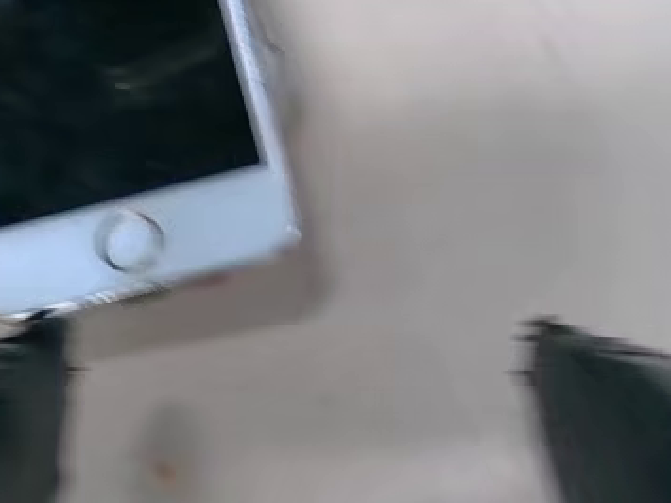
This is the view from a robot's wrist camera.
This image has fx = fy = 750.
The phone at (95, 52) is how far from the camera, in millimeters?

Around 130 mm

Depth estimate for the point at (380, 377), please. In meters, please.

Around 0.137 m

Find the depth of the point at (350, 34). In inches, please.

Around 6.0 in

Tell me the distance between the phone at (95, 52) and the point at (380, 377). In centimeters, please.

Around 7.8 cm

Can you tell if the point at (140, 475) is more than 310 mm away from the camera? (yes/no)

No

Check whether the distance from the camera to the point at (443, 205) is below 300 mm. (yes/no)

Yes

